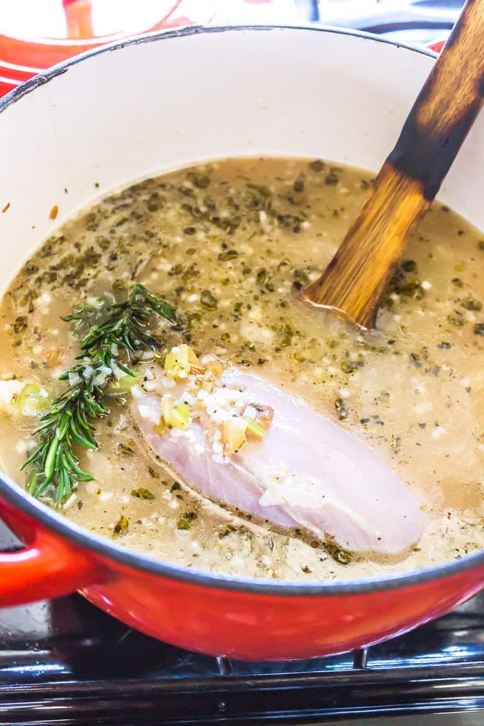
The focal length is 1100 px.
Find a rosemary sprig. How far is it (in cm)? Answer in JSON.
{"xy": [91, 385], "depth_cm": 55.1}
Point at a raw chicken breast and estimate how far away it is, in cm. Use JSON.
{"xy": [285, 465], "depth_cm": 53.0}
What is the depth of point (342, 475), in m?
0.529
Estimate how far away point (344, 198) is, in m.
0.671
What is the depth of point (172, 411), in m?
0.536
